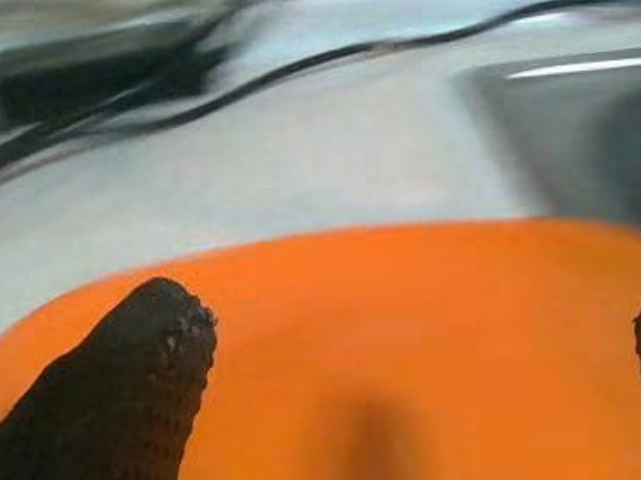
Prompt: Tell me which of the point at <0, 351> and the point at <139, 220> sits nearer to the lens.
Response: point at <0, 351>

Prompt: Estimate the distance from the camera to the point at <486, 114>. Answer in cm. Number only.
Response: 37

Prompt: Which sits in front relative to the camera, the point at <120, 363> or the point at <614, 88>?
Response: point at <120, 363>

